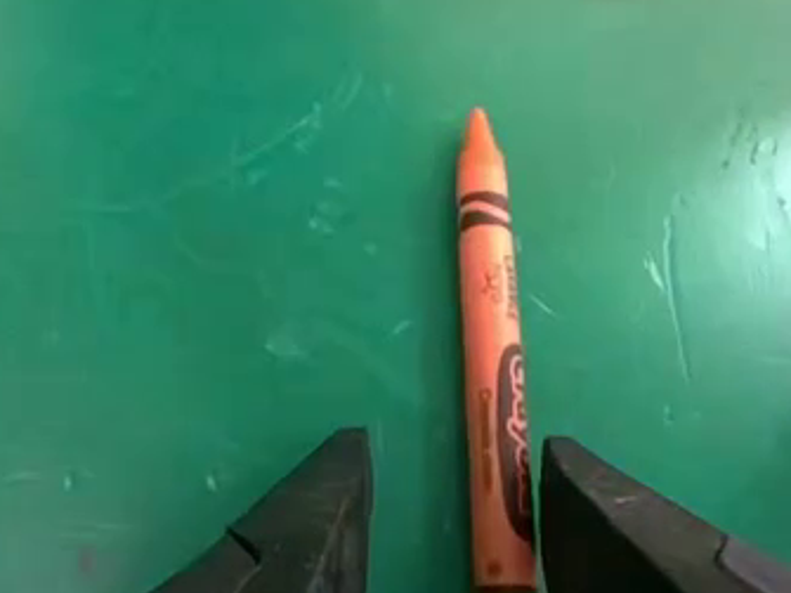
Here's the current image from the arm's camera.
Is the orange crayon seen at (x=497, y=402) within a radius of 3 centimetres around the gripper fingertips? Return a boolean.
True
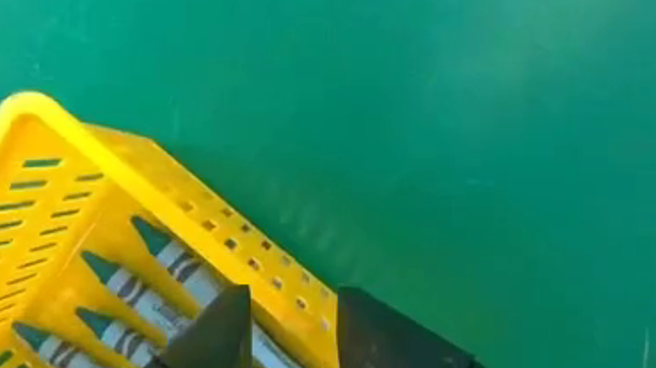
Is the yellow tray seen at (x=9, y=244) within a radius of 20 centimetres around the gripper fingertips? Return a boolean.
True
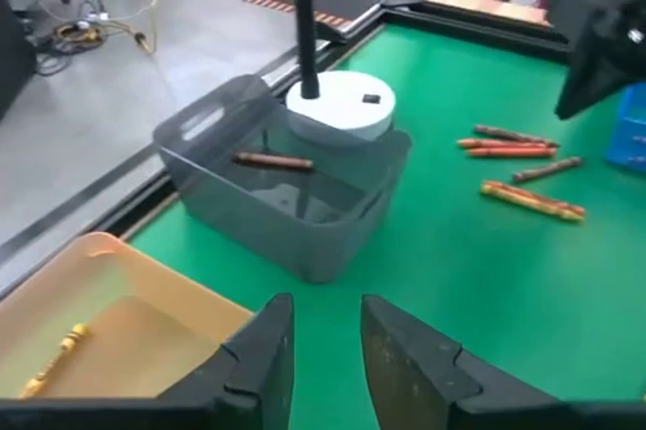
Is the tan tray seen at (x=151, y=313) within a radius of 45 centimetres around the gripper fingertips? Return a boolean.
True
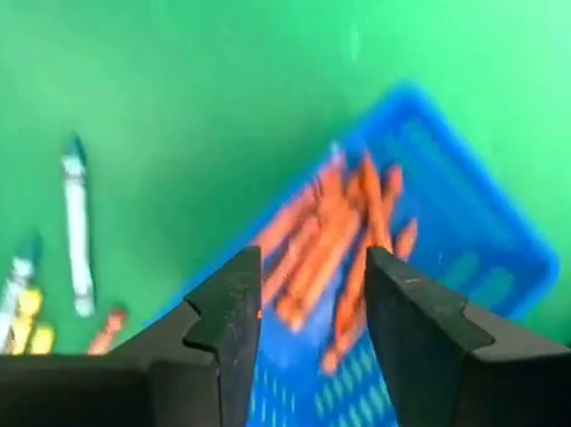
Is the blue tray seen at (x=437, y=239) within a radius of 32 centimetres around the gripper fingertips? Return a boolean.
True
